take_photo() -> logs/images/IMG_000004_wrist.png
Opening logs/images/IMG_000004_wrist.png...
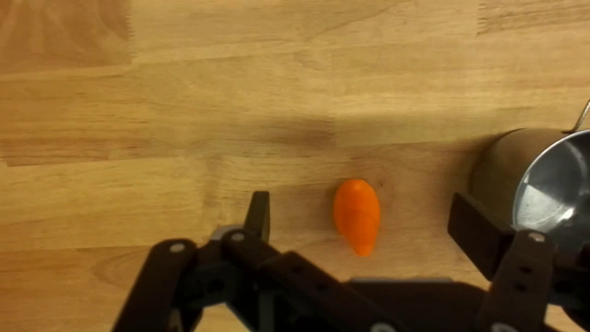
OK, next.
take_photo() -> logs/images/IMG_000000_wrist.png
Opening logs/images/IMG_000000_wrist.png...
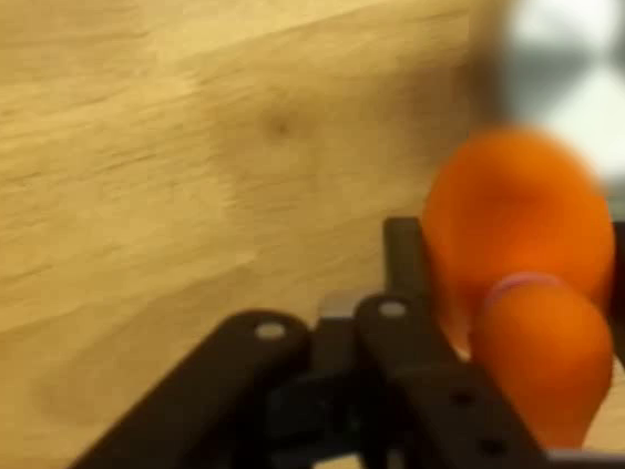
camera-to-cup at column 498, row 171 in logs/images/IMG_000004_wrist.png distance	231 mm.
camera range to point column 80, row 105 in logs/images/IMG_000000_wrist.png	285 mm.
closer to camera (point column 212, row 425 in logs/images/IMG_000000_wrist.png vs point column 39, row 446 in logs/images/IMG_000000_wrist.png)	Point column 212, row 425 in logs/images/IMG_000000_wrist.png.
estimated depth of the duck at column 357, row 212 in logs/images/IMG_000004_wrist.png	256 mm.
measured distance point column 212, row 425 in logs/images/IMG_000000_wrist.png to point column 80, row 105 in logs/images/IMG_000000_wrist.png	208 mm.
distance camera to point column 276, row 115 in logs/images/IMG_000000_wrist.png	284 mm.
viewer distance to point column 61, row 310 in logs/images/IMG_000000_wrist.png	303 mm.
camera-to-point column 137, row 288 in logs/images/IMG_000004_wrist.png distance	89 mm.
